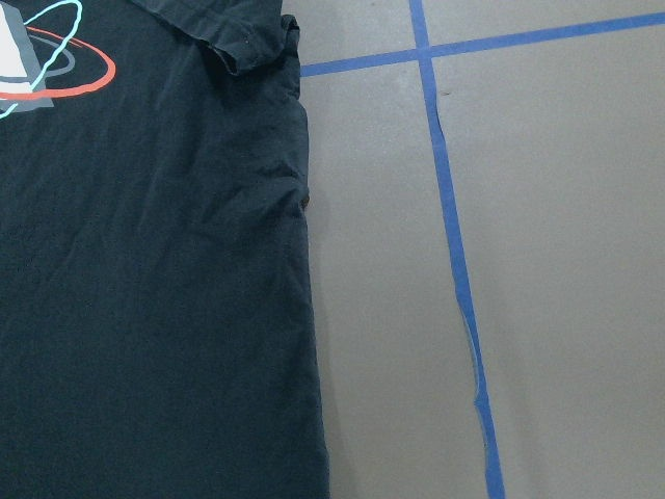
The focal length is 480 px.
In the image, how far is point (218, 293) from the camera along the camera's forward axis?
1.088 ft

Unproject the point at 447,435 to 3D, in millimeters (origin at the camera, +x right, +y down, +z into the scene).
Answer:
(70, 115, 296)

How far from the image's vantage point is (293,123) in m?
0.355

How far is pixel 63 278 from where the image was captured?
34.6cm

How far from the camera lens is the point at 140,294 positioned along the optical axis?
0.337 m

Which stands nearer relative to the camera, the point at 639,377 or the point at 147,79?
the point at 639,377

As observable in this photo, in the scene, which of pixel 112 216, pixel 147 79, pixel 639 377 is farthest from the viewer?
pixel 147 79

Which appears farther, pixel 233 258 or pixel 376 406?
pixel 233 258

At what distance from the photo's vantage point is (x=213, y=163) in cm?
35.7

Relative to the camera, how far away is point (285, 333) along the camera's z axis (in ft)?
1.044

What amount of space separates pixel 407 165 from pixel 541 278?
0.119 meters

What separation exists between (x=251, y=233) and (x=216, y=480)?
0.529 feet

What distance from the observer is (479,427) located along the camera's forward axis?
295 millimetres

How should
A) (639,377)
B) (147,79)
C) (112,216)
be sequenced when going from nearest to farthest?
(639,377) → (112,216) → (147,79)

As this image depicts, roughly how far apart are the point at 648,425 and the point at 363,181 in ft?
0.772

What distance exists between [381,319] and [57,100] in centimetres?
31.3

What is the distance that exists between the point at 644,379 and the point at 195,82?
1.226 feet

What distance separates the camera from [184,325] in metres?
0.328

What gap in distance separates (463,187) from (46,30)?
0.373m

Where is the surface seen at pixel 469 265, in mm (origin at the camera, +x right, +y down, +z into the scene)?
(91, 12, 322)

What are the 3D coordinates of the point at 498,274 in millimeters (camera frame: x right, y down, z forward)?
(109, 18, 318)

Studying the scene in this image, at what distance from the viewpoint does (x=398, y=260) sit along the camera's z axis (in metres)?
0.328

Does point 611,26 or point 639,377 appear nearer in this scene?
point 639,377
